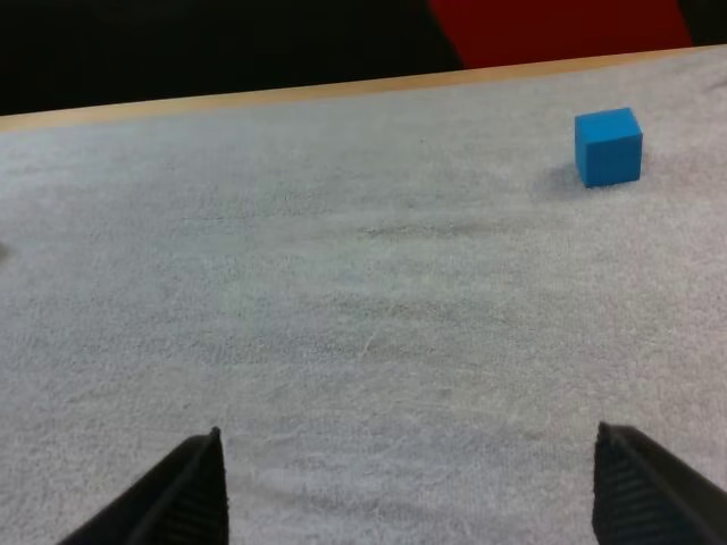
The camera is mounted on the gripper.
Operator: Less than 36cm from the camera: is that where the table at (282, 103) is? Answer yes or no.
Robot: No.
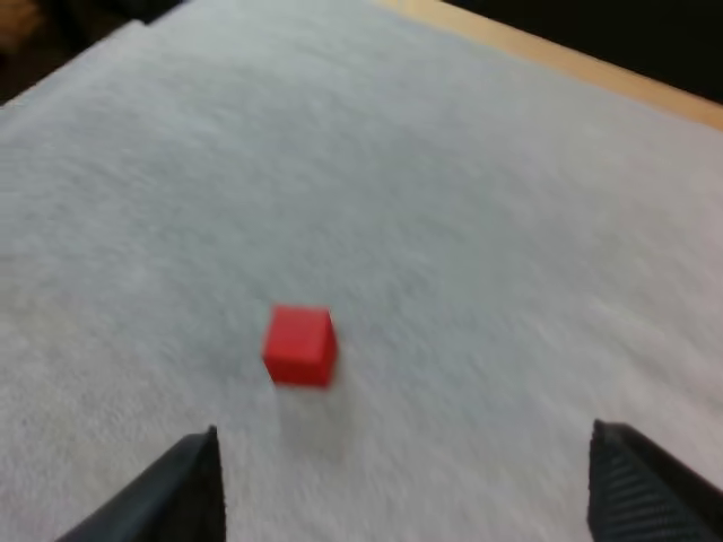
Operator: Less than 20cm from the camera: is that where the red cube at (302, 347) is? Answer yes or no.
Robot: No.
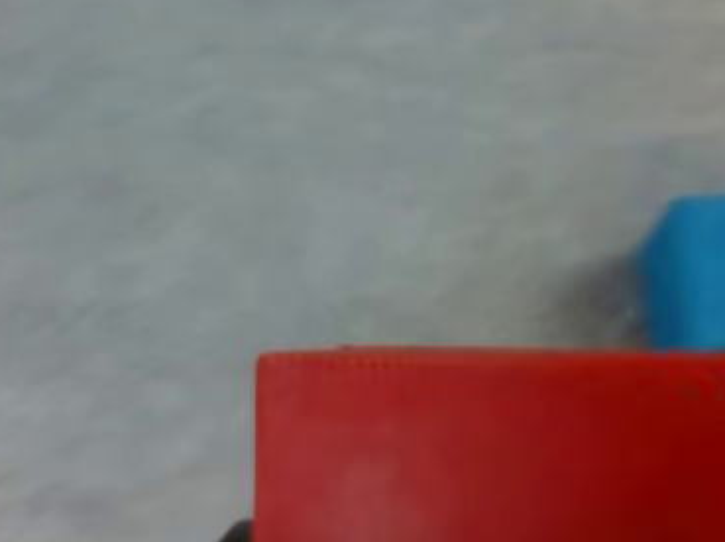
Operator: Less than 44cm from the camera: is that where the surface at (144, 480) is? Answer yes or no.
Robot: Yes.
